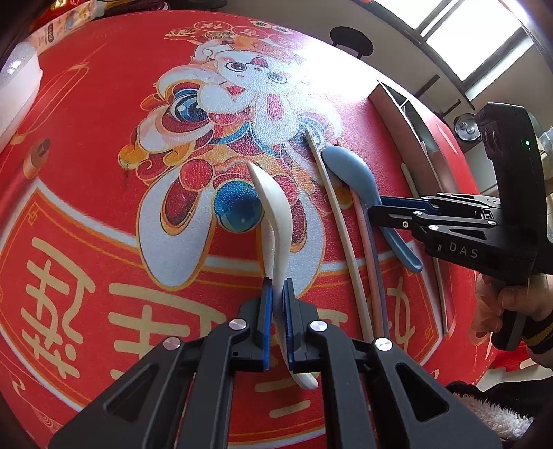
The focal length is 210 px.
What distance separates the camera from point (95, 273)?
0.309 ft

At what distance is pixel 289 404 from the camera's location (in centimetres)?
10.6

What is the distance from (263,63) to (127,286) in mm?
299

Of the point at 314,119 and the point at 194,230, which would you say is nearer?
the point at 194,230

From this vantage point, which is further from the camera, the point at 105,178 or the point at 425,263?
the point at 425,263

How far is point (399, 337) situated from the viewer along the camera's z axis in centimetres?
15.3

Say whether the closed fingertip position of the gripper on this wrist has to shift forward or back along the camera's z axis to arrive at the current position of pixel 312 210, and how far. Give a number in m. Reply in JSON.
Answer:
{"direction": "forward", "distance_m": 0.033}

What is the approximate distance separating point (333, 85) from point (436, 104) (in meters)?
1.579

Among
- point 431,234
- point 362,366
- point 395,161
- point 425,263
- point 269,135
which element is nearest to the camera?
point 362,366

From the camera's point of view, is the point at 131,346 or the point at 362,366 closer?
the point at 362,366

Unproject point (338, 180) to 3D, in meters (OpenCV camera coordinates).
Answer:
(0.058, -0.046, 0.186)

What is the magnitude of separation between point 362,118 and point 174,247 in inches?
11.13

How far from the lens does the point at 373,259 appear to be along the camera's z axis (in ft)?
0.534

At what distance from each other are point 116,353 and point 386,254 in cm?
22.4

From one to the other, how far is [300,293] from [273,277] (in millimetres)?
30

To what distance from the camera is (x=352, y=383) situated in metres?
0.048

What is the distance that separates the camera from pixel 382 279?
166 millimetres

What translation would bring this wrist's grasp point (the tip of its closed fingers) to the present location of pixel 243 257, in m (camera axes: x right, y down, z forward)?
(-0.020, -0.018, 0.002)

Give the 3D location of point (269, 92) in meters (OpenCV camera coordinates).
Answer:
(-0.007, -0.154, 0.202)

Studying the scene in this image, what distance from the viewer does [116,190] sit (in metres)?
0.115

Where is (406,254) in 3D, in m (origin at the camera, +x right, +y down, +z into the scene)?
(0.123, 0.023, 0.172)

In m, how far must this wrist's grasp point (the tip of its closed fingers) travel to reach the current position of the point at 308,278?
0.027

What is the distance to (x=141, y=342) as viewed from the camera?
9.2cm

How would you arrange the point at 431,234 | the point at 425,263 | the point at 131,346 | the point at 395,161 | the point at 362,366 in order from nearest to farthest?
the point at 362,366, the point at 131,346, the point at 431,234, the point at 425,263, the point at 395,161

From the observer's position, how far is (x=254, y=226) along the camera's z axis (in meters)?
0.142

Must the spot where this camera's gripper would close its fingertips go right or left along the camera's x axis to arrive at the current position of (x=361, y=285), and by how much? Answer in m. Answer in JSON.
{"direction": "right", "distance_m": 0.066}

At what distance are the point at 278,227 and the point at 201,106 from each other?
0.459 ft
